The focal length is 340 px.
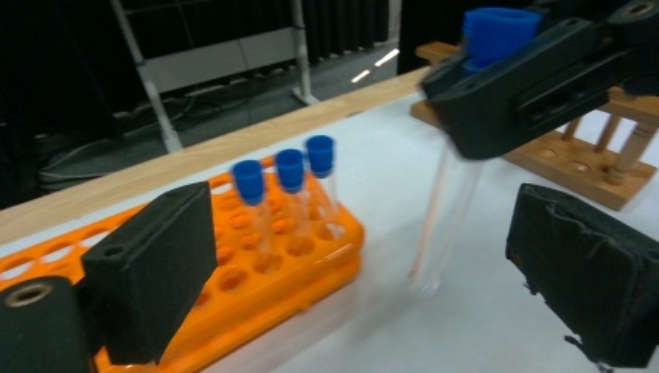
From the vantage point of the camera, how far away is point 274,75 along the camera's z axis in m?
2.228

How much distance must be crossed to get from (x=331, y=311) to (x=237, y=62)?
1645mm

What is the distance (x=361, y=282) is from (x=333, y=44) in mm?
2373

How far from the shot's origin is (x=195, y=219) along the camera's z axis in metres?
0.088

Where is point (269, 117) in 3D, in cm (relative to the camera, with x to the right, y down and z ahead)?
(-32.0, -37.3, 179.9)

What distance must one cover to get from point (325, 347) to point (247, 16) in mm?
2056

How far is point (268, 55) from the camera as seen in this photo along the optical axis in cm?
171.2

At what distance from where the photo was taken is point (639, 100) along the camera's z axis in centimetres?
25.9

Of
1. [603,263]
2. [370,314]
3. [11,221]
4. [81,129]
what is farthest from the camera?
[81,129]

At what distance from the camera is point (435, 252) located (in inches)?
10.29

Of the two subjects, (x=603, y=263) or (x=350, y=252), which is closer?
(x=603, y=263)

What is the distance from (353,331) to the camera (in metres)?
0.218

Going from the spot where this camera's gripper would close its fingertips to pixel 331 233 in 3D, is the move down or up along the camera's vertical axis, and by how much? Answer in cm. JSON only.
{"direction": "down", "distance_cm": 2.2}

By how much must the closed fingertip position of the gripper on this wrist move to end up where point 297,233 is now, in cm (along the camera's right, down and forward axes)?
(-2.9, 2.1, 8.9)

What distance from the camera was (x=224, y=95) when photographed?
79.76 inches

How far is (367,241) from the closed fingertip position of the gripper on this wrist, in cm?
16.9

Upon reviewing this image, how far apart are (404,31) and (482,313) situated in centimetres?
139.4

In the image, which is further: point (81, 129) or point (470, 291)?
point (81, 129)

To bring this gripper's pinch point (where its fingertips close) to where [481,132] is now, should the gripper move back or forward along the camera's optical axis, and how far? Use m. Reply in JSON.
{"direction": "back", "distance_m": 0.021}

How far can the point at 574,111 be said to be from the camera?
8.6cm

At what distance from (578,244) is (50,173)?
1955 millimetres

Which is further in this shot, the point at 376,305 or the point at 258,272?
the point at 376,305

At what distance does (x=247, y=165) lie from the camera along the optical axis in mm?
167

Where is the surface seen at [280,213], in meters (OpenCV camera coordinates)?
(-0.034, 0.019, 0.237)

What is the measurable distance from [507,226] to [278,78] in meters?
2.108

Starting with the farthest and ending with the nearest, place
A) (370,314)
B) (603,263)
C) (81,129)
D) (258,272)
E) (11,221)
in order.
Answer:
(81,129)
(11,221)
(370,314)
(258,272)
(603,263)

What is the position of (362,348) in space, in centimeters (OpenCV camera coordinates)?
(2.1, 10.0, 20.9)
